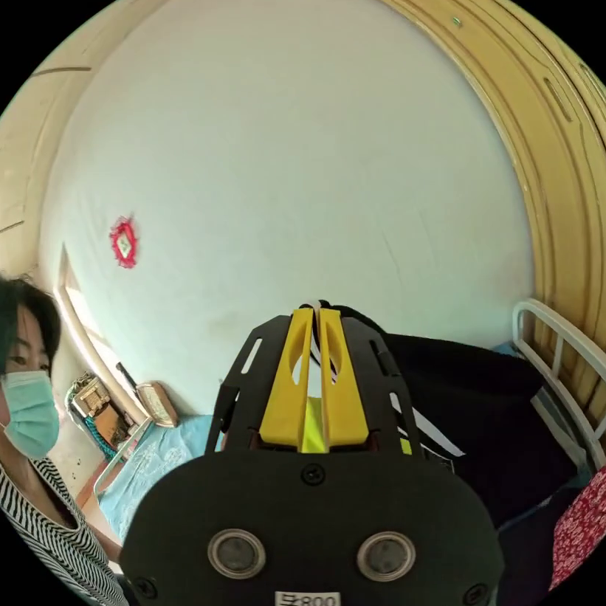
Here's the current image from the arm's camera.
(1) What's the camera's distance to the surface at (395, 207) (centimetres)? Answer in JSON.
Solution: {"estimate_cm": 46.2}
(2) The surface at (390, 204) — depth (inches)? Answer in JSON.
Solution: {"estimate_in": 18.2}
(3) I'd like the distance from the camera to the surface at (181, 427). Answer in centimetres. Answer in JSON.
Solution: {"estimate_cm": 96.0}
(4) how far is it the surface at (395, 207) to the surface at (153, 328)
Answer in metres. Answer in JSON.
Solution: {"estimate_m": 1.101}
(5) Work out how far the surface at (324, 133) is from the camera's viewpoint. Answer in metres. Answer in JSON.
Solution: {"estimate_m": 0.435}
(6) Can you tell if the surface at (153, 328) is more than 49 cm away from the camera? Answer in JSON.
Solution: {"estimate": true}
